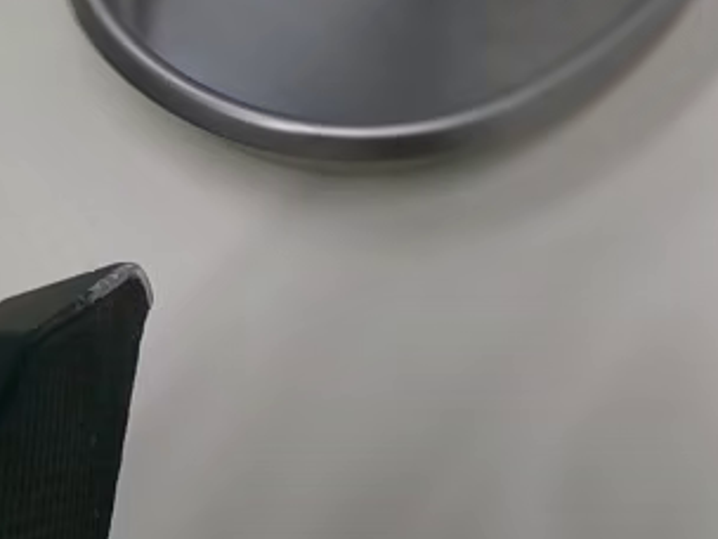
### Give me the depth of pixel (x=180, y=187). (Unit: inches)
approximately 7.5 inches

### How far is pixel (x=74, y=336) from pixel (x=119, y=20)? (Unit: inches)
approximately 4.4 inches

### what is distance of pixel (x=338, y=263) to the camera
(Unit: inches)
approximately 7.1 inches

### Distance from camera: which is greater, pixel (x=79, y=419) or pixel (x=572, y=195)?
pixel (x=572, y=195)

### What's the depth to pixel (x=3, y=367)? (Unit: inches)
approximately 2.8 inches

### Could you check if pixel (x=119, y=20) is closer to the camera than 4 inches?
no

